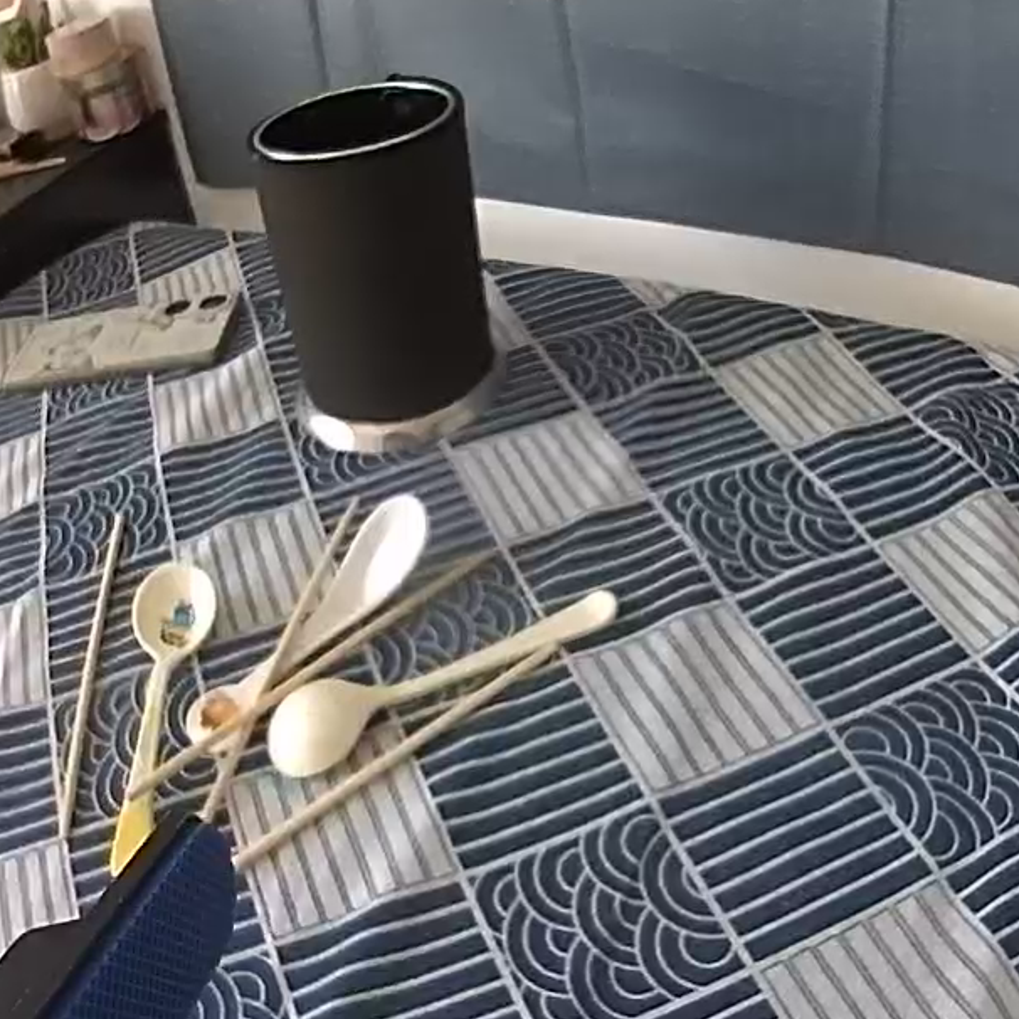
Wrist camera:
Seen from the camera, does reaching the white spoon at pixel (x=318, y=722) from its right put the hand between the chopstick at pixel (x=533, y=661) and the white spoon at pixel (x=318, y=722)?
yes
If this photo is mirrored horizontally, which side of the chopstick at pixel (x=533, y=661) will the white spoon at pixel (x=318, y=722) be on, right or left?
right
